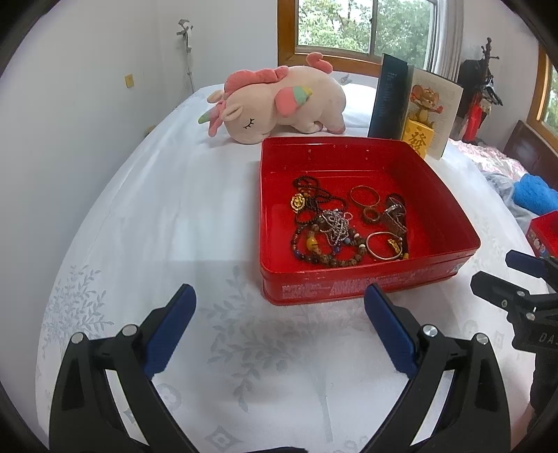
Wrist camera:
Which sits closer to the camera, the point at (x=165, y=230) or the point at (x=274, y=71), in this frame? The point at (x=165, y=230)
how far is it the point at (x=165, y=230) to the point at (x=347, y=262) 24.8 centimeters
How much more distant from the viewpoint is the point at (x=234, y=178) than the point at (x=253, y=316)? 14.5 centimeters
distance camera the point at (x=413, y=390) 4.0 centimeters
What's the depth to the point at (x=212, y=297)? 21.4 centimeters
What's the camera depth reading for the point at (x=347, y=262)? 22.6 centimeters
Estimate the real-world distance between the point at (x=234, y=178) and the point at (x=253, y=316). 23.0 centimeters
